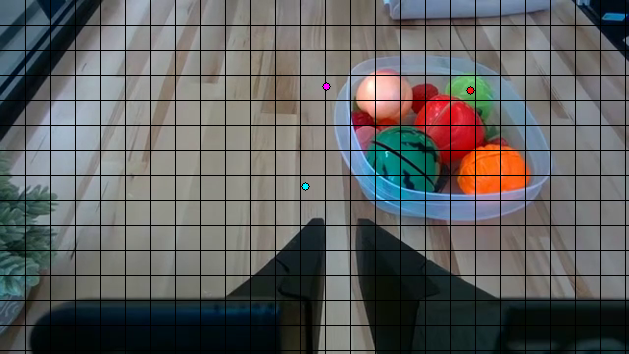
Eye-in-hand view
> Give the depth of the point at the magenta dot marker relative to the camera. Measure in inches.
14.3 in.
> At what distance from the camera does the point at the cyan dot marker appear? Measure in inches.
11.2 in.
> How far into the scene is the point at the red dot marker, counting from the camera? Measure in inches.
11.5 in.
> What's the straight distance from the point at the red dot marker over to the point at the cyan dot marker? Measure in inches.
6.9 in.
